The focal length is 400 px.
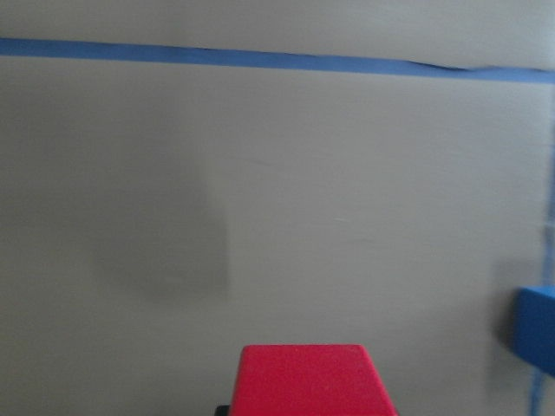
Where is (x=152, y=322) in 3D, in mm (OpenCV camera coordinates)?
(-77, 69, 247)

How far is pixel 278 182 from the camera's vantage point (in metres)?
0.254

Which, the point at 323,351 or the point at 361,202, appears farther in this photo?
the point at 361,202

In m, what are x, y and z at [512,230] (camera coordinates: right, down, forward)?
(0.164, 0.014, 0.281)

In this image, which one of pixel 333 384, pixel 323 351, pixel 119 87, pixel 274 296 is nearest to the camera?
pixel 333 384

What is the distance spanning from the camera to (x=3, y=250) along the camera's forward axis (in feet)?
0.761

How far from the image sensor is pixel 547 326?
256 mm

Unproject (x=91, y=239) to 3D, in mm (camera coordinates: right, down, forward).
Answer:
(-110, 17, 239)

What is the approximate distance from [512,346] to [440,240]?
0.096 metres

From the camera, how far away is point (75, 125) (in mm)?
234

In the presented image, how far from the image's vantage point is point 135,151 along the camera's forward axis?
24.0 centimetres

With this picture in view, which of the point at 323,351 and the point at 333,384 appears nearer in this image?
the point at 333,384

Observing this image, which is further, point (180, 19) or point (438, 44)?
point (438, 44)

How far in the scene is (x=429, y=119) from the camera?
0.875 feet

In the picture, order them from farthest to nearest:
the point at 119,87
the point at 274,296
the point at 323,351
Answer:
the point at 274,296, the point at 119,87, the point at 323,351

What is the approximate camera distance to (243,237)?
253mm

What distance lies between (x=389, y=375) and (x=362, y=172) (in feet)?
0.455

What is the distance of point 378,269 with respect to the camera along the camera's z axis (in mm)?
268

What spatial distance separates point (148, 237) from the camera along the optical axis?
0.801 ft

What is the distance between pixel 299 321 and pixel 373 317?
5.0 cm

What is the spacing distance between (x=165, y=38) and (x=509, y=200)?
250 millimetres

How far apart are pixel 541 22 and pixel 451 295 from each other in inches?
7.78

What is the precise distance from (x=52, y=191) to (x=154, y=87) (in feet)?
0.279
